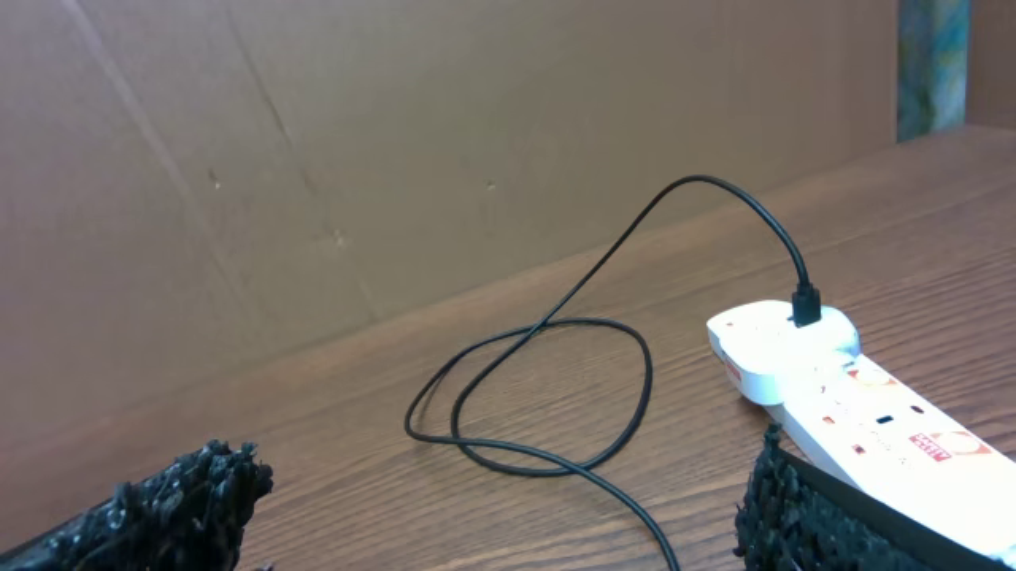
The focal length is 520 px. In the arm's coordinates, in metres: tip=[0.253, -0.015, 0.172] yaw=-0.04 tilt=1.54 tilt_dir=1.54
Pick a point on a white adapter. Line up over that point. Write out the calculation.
White adapter: at (869, 430)
Spot straight below the gripper: below the image
Offset right in the image ≈ 0.139 m
Offset up in the image ≈ 0.131 m
Image right, in the arm's axes = (cos(yaw), sin(yaw)) = (cos(-0.04), sin(-0.04)) = (0.999, -0.040)
Image up, in the arm's axes = (-sin(yaw), cos(yaw)) = (0.040, 0.999)
Move = offset right × image right + offset up × image up = 0.139 × (0.999, -0.040) + 0.131 × (0.040, 0.999) = (0.144, 0.125) m
New position = tip + move = (0.253, -0.015) + (0.144, 0.125) = (0.397, 0.110) m
Length of the move = √(0.144² + 0.125²) = 0.191 m
Lined up already (within 0.02 m)? 0.191 ≥ 0.02, so no
